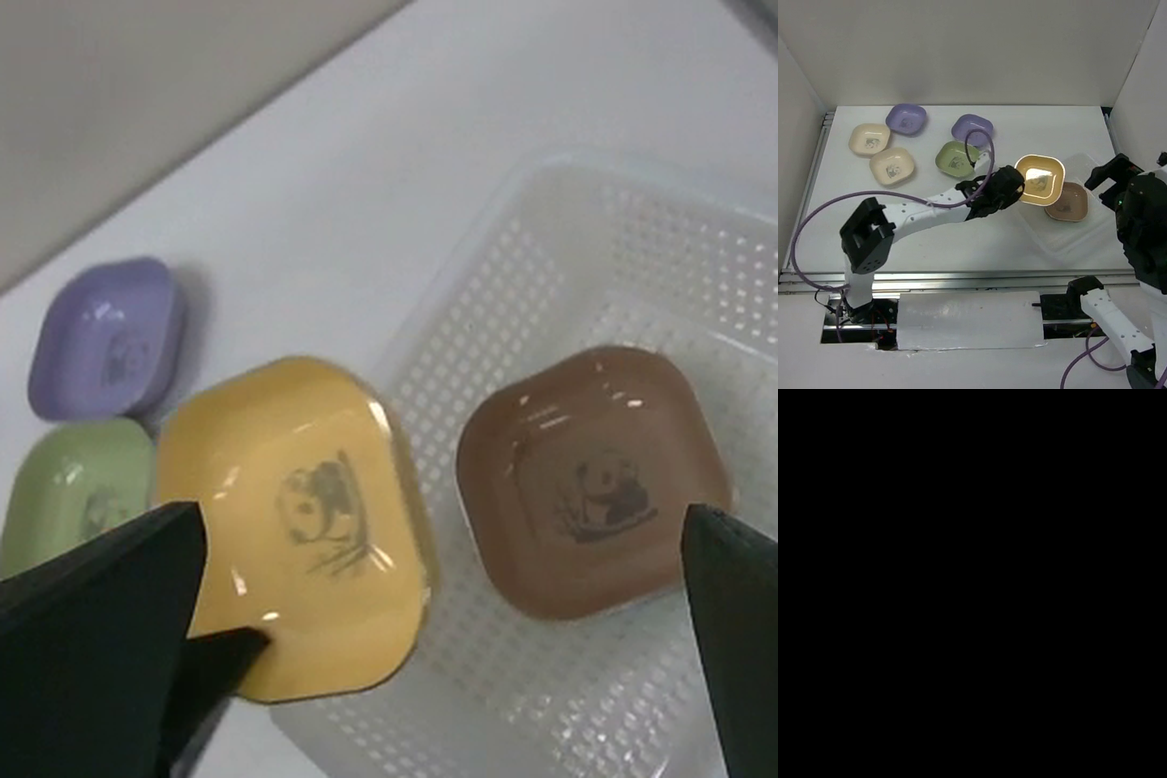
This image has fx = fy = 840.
**Question:** The bin @ column 775, row 296 sideways from the fingers: how far?
**Answer:** Right 0.167 m.

**Question:** Forward gap along the gripper's axis between gripper tips and the brown plate @ column 592, row 476?
**Answer:** 0.204 m.

**Question:** Is the separation between the yellow plate @ column 305, row 521 and the tool tip below 0.62 m?
**Answer:** Yep.

